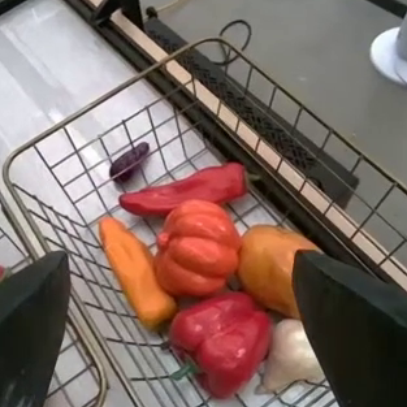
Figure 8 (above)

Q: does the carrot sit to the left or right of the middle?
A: Left.
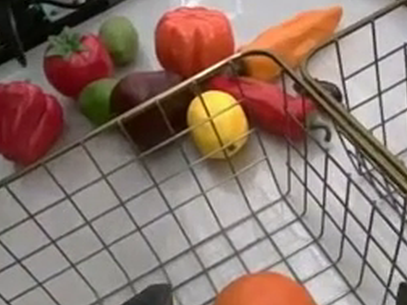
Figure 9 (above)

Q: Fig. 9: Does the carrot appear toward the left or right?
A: Right.
